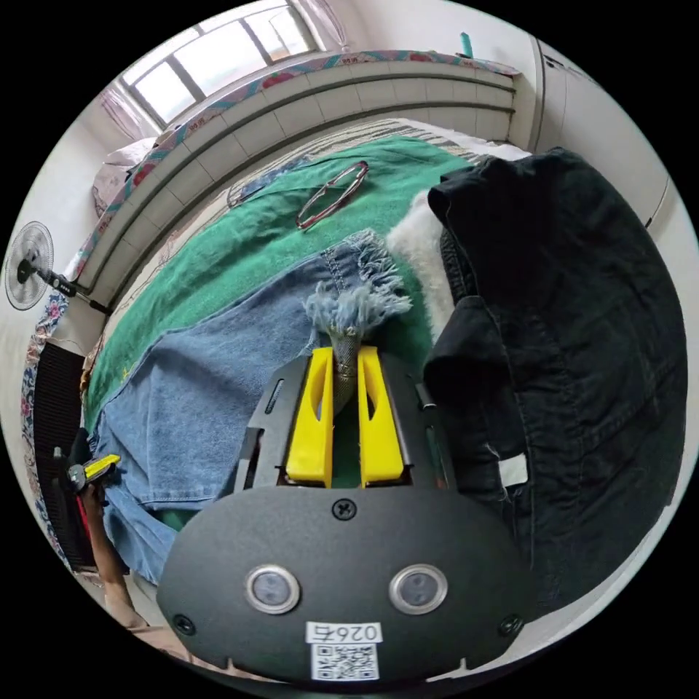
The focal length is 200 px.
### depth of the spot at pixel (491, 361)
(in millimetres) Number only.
139

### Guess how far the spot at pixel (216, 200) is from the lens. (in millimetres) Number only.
472

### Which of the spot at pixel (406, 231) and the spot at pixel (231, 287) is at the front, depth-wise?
spot at pixel (406, 231)

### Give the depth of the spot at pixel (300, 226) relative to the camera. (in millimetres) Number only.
301

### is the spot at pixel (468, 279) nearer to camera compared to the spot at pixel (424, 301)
Yep.

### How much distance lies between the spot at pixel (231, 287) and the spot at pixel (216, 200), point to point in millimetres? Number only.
491

